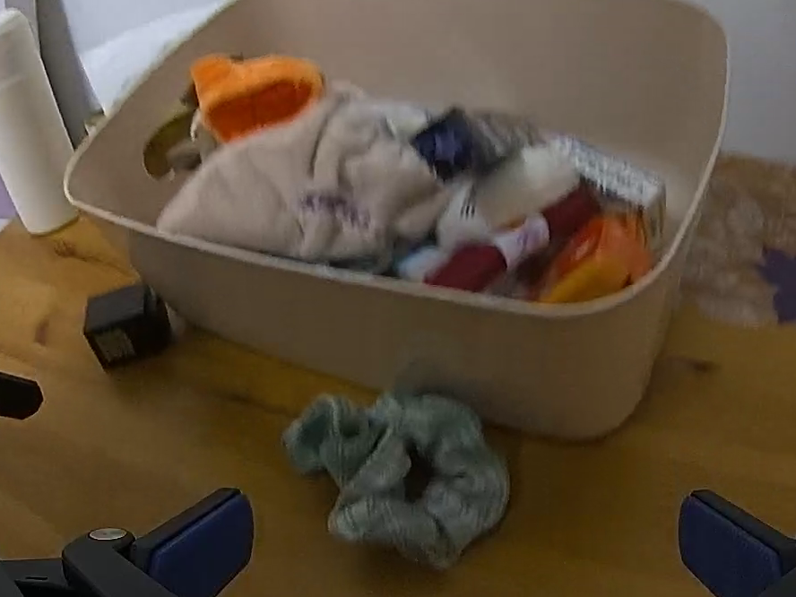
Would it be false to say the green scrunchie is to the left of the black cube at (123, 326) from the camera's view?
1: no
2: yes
2
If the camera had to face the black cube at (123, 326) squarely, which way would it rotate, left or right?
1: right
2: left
2
